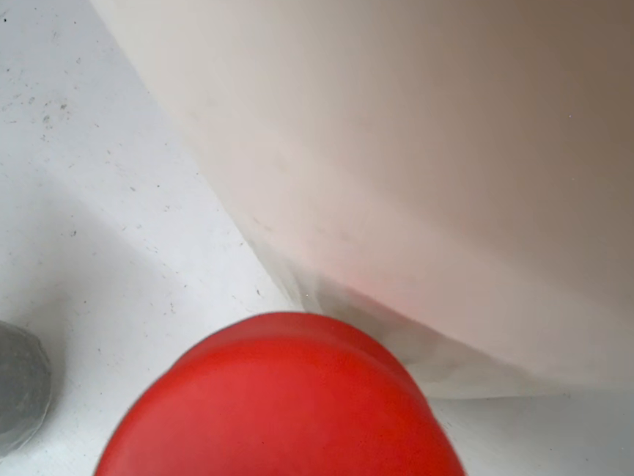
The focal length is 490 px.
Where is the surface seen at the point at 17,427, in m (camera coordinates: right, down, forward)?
(-0.162, 0.095, 0.253)

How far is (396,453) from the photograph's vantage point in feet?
0.259

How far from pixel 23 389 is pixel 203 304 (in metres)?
0.107

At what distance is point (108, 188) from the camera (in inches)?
13.09

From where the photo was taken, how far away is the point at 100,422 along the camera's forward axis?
281mm

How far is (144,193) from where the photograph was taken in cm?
33.0

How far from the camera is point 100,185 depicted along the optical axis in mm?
333

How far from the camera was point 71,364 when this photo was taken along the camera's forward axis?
0.293 m

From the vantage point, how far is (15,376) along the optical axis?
0.246m

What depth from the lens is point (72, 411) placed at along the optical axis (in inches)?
11.18

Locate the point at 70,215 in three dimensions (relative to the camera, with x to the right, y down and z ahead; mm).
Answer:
(-169, -14, 327)

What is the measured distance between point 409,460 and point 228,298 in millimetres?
235

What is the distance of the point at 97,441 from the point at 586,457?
0.270 metres

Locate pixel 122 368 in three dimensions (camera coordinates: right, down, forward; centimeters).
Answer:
(-11.9, 7.4, 29.1)

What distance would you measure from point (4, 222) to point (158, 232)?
4.43 inches

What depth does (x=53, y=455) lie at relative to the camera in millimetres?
276

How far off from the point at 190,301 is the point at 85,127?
15.1cm
